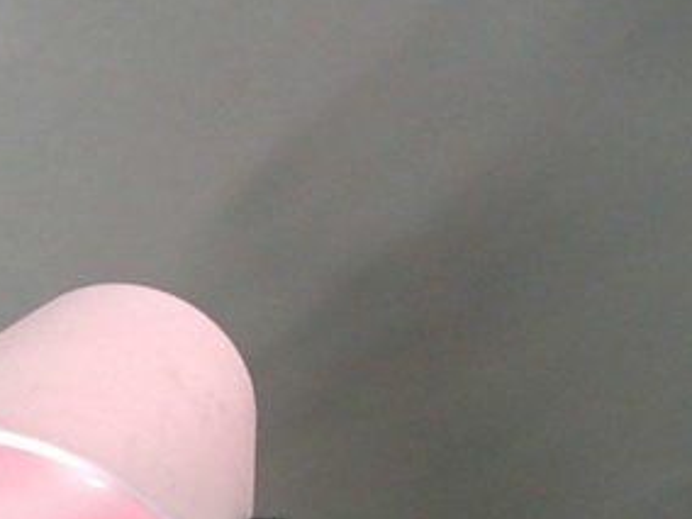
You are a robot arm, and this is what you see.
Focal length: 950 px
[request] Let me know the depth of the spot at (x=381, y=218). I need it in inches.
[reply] 22.6
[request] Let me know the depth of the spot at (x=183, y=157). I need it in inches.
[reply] 21.9
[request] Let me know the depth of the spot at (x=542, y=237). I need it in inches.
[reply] 22.8
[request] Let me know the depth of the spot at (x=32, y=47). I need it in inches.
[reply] 20.8
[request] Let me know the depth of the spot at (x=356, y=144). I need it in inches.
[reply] 21.9
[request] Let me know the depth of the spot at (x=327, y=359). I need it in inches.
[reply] 24.1
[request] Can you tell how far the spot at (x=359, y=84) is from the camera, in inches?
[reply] 21.3
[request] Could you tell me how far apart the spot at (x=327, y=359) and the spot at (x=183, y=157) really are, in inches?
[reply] 6.3
